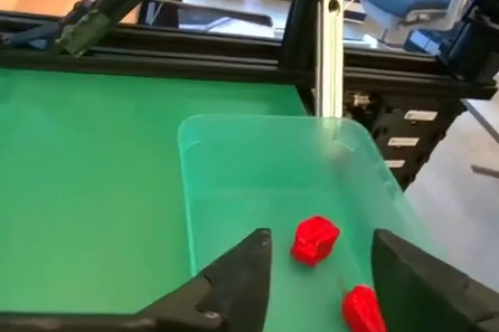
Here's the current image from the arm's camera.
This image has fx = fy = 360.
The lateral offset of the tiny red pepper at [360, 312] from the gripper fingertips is 3.7 cm right.
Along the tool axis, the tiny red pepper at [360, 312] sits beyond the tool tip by 7.8 cm.
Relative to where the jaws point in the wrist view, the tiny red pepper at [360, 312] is 9.0 cm down.
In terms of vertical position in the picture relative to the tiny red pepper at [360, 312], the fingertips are further up.
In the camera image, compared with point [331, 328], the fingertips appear higher.
